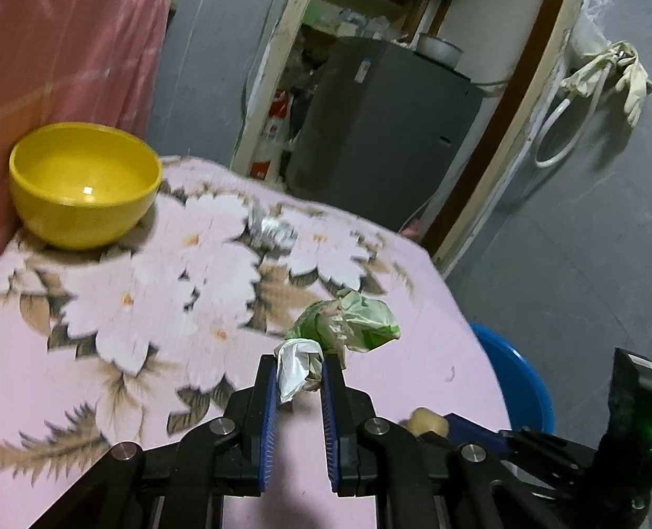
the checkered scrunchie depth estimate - Not in frame.
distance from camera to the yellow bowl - 9.4 inches.
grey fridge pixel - <388, 124>
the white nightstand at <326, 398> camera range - Not in this picture.
